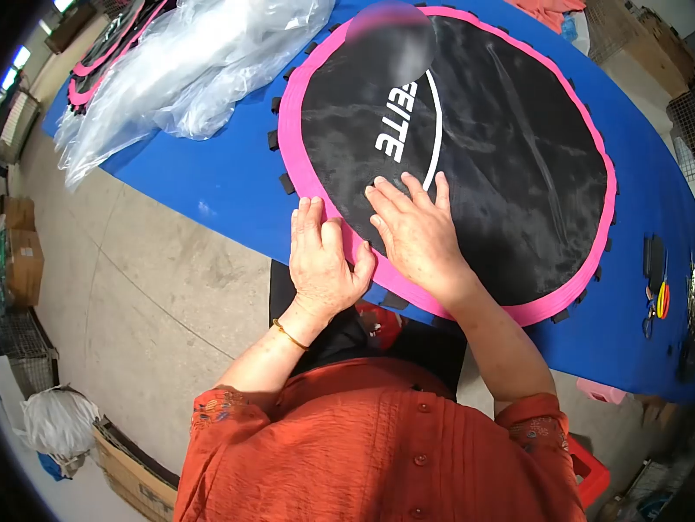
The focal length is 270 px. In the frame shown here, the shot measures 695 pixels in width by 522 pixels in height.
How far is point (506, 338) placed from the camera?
0.277 metres

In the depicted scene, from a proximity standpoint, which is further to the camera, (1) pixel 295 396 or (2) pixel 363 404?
(1) pixel 295 396

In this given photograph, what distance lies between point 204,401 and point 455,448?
0.311 metres

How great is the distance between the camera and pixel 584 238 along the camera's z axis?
37.3 cm

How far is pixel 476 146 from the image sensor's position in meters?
0.384

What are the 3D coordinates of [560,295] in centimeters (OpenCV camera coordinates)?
(36.2, 6.0, 34.8)

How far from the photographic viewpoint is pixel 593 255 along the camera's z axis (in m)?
0.372

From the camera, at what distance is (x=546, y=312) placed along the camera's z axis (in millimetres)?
343

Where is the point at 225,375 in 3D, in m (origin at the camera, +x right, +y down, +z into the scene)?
(-0.179, 0.162, 0.332)

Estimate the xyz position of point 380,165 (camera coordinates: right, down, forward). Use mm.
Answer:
(48, -146, 390)

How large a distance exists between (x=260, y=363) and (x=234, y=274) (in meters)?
0.880

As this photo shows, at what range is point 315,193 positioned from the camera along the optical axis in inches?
14.98

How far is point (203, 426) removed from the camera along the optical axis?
0.794ft

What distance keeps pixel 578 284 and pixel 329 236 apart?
45.1cm

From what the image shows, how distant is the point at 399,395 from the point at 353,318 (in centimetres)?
32.8

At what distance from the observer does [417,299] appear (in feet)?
1.204

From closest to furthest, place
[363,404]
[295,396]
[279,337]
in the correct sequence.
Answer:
[363,404]
[279,337]
[295,396]

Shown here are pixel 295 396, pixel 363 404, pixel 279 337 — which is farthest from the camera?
pixel 295 396

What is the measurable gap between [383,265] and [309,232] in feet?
0.378

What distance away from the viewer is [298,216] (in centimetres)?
37.0

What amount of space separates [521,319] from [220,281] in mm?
1143
